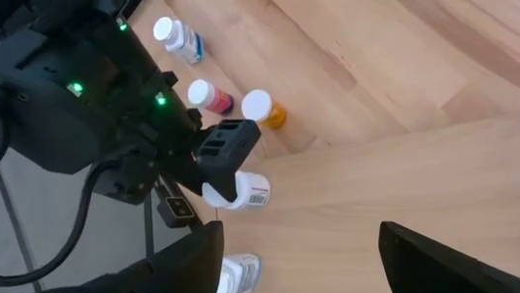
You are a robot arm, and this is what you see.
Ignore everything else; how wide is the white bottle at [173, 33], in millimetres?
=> 52 millimetres
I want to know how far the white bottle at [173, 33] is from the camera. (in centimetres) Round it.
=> 51 centimetres
